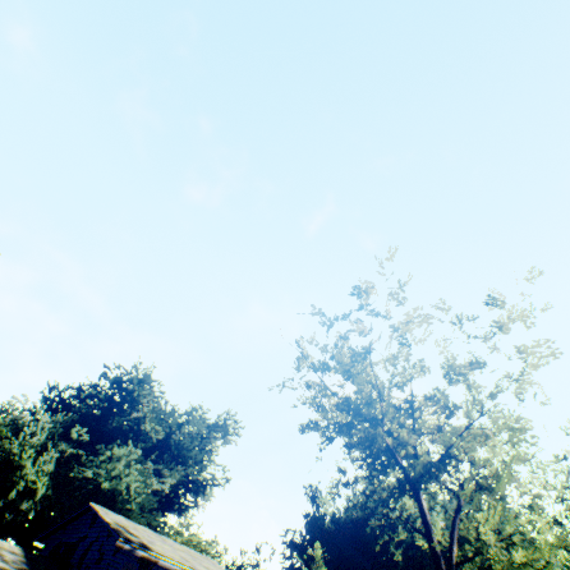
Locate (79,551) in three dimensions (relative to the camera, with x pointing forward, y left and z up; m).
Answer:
(25.03, 12.43, -16.54)

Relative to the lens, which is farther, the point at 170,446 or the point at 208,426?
the point at 208,426

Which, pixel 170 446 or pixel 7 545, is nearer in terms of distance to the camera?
pixel 7 545

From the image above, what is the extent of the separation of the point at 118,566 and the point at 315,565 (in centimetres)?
3651

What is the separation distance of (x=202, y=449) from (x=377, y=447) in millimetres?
30948

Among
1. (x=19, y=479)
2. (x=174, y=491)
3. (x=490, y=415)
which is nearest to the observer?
(x=490, y=415)

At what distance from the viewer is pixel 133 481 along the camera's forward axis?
1452 inches

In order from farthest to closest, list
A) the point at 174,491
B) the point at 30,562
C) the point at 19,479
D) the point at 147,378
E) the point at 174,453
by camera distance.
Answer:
the point at 147,378 > the point at 174,453 > the point at 174,491 > the point at 19,479 > the point at 30,562

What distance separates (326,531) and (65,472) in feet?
143

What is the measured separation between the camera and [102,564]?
881 inches

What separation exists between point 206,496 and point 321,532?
35.3 meters

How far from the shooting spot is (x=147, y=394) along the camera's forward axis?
151 feet

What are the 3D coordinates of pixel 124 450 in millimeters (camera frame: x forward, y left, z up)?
(36507, 13982, -14987)

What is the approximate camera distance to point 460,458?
2018 centimetres

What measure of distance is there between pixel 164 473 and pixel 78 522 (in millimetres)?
13337

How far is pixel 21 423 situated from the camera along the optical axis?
42476 millimetres

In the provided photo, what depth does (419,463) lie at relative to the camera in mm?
19224

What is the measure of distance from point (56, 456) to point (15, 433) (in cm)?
409

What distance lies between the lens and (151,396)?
46753mm

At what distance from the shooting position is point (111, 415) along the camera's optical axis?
45.7 metres

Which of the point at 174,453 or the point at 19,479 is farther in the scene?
the point at 174,453

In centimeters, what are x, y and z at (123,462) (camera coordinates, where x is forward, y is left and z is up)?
(3603, 1394, -1582)

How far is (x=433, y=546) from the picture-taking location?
1835 cm
